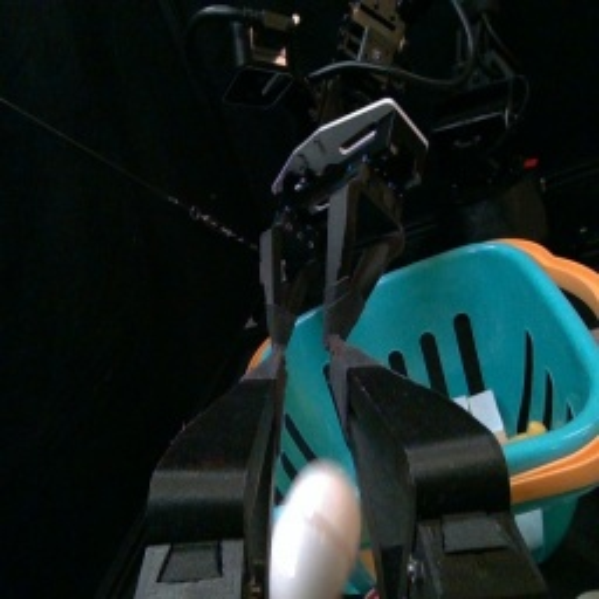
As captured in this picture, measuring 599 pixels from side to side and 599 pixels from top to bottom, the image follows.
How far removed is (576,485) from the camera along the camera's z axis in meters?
0.17

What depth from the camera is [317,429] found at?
1.208 ft

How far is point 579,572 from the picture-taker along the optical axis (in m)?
0.23

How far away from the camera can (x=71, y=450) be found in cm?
39.8

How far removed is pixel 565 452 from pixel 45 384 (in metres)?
0.46

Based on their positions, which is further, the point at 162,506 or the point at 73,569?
the point at 73,569

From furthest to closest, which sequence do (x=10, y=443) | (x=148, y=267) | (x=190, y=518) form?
(x=148, y=267)
(x=10, y=443)
(x=190, y=518)

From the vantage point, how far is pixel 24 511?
35.8cm

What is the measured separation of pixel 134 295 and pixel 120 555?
236 mm

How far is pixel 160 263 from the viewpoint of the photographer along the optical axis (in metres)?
0.53

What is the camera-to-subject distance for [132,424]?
45.8cm

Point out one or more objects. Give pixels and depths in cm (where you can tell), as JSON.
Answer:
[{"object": "white egg shell", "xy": [317, 527]}, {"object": "basket", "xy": [492, 354], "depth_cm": 32.3}]

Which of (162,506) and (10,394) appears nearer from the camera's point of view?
(162,506)

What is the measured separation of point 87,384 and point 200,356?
0.552 feet

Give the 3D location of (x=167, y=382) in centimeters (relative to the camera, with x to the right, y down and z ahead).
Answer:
(-18.5, 8.4, 50.9)

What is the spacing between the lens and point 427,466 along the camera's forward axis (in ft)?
0.23

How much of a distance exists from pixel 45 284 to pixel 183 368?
0.634ft

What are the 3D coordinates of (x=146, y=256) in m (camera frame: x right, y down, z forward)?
(-0.217, -0.049, 0.514)
